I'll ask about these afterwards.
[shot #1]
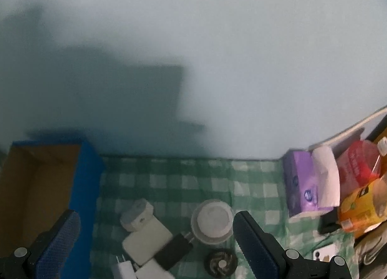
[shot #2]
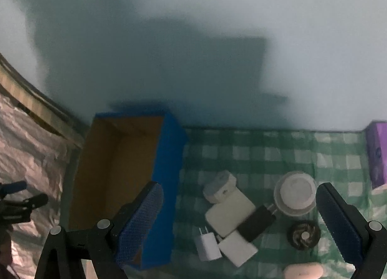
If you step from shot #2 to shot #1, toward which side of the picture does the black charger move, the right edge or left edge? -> left edge
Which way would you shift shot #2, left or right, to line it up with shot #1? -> left
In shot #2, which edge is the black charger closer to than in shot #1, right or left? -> right
